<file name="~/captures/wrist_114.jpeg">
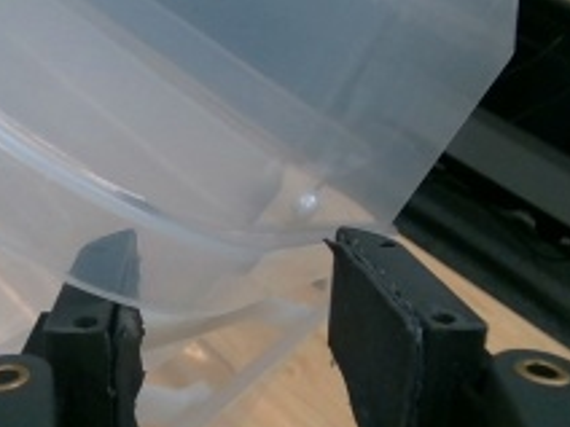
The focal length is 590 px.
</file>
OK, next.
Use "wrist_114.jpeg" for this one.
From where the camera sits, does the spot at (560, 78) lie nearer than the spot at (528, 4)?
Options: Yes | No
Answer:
No
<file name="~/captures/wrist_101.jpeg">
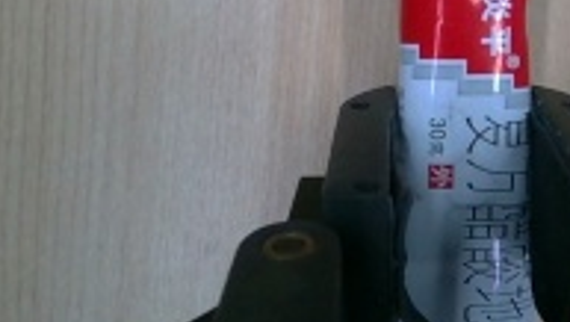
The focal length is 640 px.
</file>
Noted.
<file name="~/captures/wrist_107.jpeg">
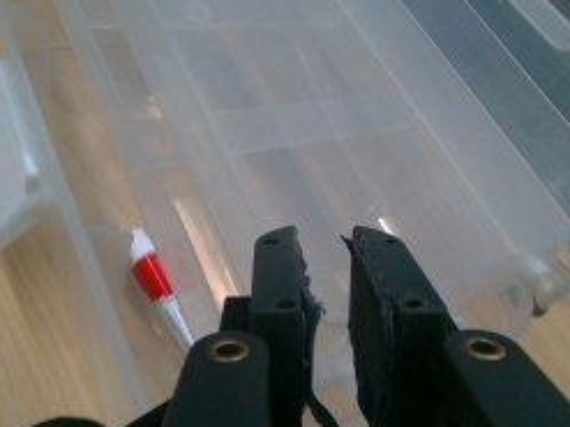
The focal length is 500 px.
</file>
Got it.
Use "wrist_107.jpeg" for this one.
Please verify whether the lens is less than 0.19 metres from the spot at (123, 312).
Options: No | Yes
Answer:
No
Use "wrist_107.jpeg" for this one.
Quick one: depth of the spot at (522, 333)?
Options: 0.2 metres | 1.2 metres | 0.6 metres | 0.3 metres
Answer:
0.3 metres
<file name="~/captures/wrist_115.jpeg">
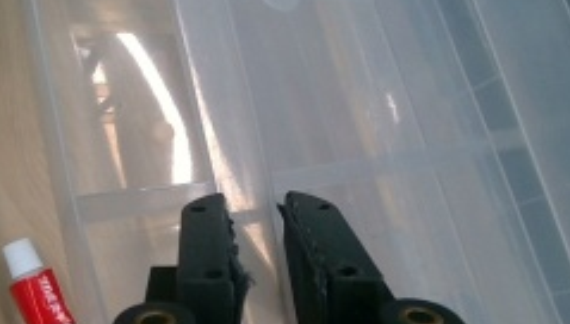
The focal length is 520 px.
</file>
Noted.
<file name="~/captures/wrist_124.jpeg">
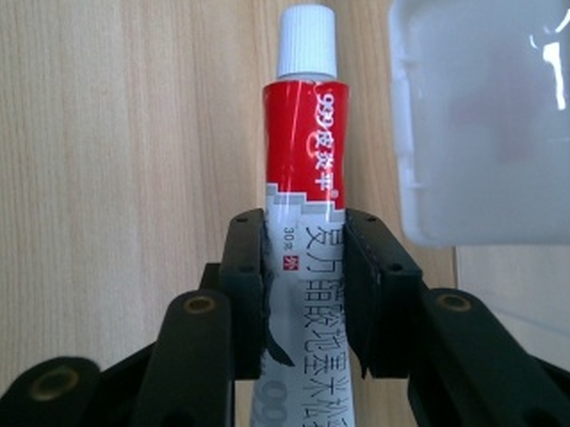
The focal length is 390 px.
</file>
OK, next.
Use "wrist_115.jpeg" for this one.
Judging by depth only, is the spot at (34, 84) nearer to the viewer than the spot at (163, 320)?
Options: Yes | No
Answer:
No
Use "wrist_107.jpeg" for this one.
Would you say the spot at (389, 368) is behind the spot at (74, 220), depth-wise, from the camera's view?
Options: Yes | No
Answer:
No
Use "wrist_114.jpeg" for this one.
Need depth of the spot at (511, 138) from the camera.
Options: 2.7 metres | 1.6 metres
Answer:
1.6 metres
